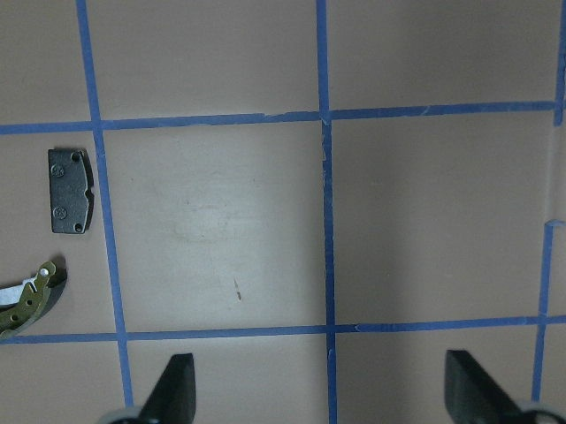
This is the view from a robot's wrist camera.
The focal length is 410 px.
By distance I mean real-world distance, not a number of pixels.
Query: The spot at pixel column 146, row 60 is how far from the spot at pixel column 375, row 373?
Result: About 16.9 inches.
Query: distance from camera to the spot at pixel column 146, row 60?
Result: About 16.5 inches.
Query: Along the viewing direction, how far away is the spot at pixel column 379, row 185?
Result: About 17.3 inches.
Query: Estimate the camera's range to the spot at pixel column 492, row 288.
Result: About 18.2 inches.
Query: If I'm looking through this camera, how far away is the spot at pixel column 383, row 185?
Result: About 17.3 inches.
